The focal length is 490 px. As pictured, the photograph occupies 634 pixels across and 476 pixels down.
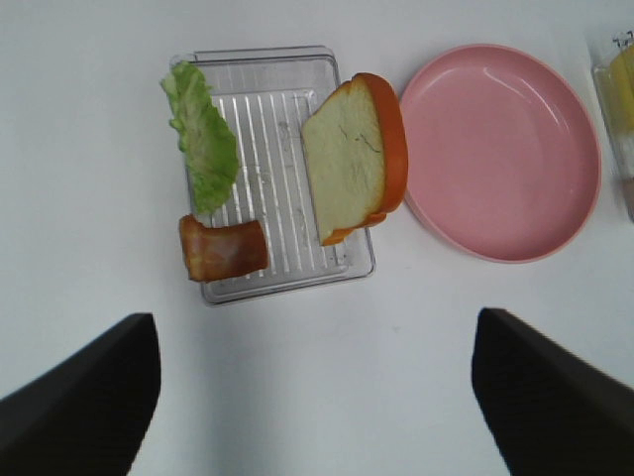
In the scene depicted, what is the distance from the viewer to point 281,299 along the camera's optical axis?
40.5cm

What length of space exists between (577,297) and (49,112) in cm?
49.6

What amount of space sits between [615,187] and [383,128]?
1.116ft

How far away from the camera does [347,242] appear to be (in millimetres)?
428

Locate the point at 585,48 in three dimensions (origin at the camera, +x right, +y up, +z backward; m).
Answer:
(0.296, 0.184, -0.540)

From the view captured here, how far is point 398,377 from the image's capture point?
16.37 inches

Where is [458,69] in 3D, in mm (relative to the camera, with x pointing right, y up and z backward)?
(139, 142, -477)

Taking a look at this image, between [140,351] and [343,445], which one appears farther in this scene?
[343,445]

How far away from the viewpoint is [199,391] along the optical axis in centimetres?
37.6

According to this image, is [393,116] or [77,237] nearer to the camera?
[393,116]

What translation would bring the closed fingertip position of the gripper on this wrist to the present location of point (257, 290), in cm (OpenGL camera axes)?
(-4.8, -2.9, -28.0)

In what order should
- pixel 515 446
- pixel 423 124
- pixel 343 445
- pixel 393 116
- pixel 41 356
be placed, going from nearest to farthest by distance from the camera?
1. pixel 515 446
2. pixel 393 116
3. pixel 41 356
4. pixel 343 445
5. pixel 423 124

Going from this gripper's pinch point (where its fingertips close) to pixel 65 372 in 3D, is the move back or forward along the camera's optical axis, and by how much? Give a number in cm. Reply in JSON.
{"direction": "back", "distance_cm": 3.3}

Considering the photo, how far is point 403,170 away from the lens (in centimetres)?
30.4

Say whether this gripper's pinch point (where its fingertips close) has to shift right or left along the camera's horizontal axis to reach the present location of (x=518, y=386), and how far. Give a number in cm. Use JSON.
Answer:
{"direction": "right", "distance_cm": 4.1}

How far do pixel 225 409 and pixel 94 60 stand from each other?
0.30 metres

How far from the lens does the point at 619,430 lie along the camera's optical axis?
0.07 m

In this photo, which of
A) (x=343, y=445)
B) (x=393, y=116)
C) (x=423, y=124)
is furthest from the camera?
(x=423, y=124)

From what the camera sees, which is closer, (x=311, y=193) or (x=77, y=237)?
(x=77, y=237)

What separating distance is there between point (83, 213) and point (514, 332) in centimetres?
35.6

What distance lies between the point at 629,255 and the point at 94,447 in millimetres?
545

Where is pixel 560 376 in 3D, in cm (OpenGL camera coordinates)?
(4.3, -2.8, -8.6)

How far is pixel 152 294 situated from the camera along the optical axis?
38.1cm

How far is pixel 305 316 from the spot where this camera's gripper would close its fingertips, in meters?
0.29

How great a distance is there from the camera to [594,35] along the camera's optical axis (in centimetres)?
54.6

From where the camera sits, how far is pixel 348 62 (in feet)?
1.53

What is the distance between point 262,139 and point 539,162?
0.902ft
